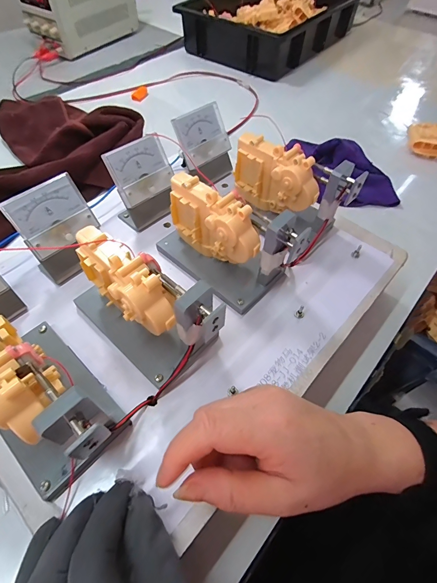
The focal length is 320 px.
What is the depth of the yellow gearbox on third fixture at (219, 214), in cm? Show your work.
Edges: (170, 203), (260, 241)
True size ≈ 9.1 cm
Size in the image = √((260 - 170)² + (241 - 203)²) = 98 px
Distance = focal length × true size / size in the image = 320 × 9.1 / 98 = 29.7 cm
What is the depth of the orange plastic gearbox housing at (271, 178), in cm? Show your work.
Edges: (234, 181), (316, 181)
True size ≈ 8.6 cm
Size in the image = 316 - 234 = 82 px
Distance = focal length × true size / size in the image = 320 × 8.6 / 82 = 33.6 cm
